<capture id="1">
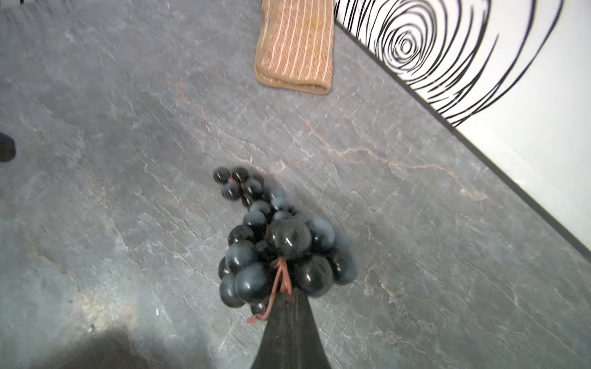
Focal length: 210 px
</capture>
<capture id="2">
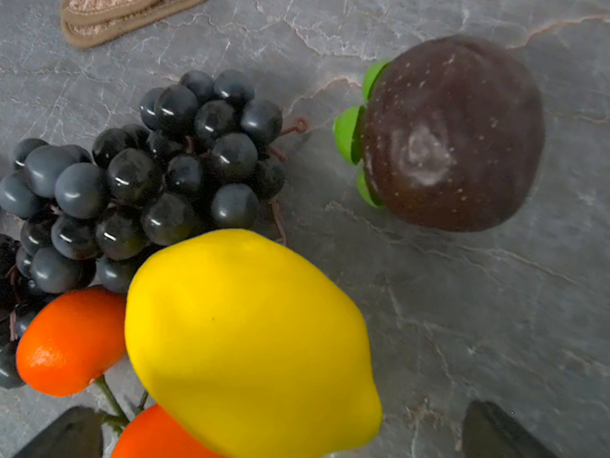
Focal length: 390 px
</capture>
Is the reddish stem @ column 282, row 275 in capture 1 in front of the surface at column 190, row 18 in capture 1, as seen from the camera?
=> yes
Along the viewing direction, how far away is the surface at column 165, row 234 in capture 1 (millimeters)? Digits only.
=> 211
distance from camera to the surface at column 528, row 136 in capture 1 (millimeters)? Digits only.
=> 273
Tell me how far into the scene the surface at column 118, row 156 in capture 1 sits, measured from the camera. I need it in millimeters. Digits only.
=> 239
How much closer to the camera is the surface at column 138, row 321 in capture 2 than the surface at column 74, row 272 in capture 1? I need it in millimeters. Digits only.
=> 75
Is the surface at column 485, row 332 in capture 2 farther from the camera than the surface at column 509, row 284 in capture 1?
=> no
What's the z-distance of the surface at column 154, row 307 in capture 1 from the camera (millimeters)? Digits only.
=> 186
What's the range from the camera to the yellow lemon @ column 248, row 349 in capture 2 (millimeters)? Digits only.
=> 106
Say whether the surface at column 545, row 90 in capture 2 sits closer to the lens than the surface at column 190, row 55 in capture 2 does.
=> yes
